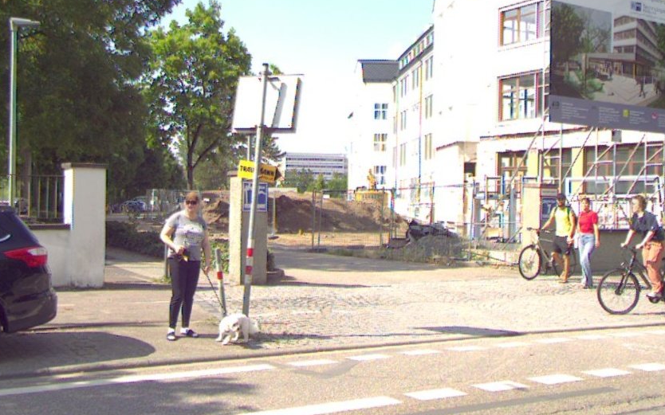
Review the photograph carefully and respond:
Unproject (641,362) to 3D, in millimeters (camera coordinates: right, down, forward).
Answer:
(2934, 1437, 7920)

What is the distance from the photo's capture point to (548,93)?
63.0ft

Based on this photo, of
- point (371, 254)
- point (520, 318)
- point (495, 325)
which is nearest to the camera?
point (495, 325)

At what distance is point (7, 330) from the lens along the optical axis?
8.48m

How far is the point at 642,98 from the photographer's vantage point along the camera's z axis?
21.3 meters

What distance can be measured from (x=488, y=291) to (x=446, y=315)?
3004 millimetres

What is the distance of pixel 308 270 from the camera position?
15.6m

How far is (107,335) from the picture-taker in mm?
8468

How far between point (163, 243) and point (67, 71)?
10.0 meters

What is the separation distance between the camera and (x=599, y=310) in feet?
41.4

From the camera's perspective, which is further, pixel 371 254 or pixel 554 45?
pixel 371 254

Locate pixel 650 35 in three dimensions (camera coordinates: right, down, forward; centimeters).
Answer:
(821, -432, 2149)

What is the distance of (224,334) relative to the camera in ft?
28.9

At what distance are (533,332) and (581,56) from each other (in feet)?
38.0

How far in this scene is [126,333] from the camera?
28.1 ft

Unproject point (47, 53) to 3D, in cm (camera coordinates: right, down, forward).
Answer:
(-636, -329, 1689)

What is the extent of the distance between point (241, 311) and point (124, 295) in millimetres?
2415

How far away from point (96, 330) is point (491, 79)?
1609 inches

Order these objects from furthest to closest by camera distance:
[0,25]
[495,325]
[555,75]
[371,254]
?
[371,254], [555,75], [0,25], [495,325]

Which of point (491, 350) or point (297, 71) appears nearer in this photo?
point (491, 350)

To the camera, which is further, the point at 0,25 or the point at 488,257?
the point at 488,257

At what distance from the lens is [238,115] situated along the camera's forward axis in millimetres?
9574

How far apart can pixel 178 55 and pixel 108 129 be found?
20537mm
